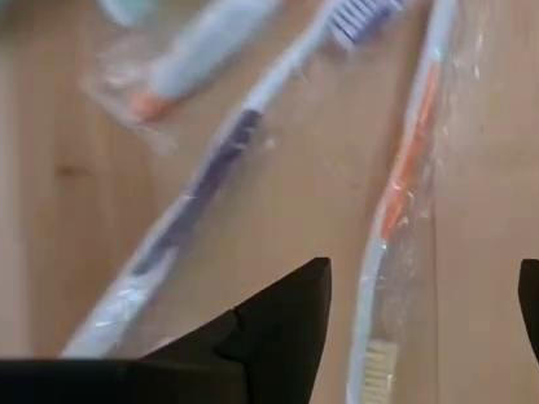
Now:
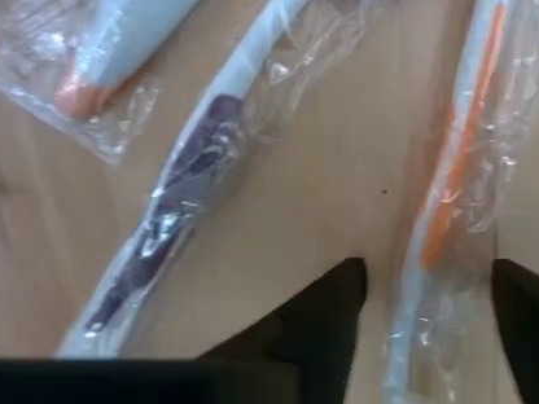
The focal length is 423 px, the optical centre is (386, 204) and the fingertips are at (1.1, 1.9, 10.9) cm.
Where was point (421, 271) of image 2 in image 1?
[381, 240]
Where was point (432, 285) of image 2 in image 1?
[388, 252]
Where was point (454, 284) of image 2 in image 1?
[404, 254]
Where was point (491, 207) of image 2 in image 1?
[431, 201]
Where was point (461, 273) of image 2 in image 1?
[409, 247]
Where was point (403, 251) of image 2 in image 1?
[369, 227]
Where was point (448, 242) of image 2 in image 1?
[401, 219]
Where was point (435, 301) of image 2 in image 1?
[391, 266]
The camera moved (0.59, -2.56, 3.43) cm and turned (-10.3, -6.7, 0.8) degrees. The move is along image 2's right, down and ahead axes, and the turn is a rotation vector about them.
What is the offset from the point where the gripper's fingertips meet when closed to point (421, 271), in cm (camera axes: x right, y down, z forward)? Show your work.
In image 1: (381, 240)
Lens distortion: small
With the camera's turn undone = (381, 240) rotated by (10.3, 6.7, -0.8) degrees = (431, 163)
Parallax in y = 163 - 271 = -108 px
Pixels from centre = 163 - 204 = -41 px
Depth = (focal length * move down - pixels from centre * move ahead) / parallax = (423 * (-2.56) - (-41) * 3.43) / (-108) = (-1082.88 - (-140.63)) / (-108) = -942.25 / (-108) = 8.7 cm
Right of the camera = (x - centre x) * depth / focal length = (421 - 386) * 8.7 / 423 = 0.7 cm
Down from the camera = (y - centre y) * depth / focal length = (271 - 204) * 8.7 / 423 = 1.4 cm
Offset = (right, down, depth) - fingertips = (0.7, 1.4, 8.7) - (1.1, 1.9, 10.9) = (-0.4, -0.5, -2.2) cm
Would closing now pinch that exact spot? maybe
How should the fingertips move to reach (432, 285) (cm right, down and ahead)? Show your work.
In image 1: (388, 252)
Lens distortion: small
With the camera's turn undone = (388, 252) rotated by (10.3, 6.7, -0.8) degrees = (438, 175)
Parallax in y = 175 - 285 = -110 px
Pixels from centre = 175 - 204 = -29 px
Depth = (focal length * move down - pixels from centre * move ahead) / parallax = (423 * (-2.56) - (-29) * 3.43) / (-110) = (-1082.88 - (-99.47)) / (-110) = -983.41 / (-110) = 8.9 cm
Right of the camera = (x - centre x) * depth / focal length = (432 - 386) * 8.9 / 423 = 1.0 cm
Down from the camera = (y - centre y) * depth / focal length = (285 - 204) * 8.9 / 423 = 1.7 cm
Offset = (right, down, depth) - fingertips = (1.0, 1.7, 8.9) - (1.1, 1.9, 10.9) = (-0.1, -0.2, -2.0) cm
Would closing now pinch that exact spot? yes
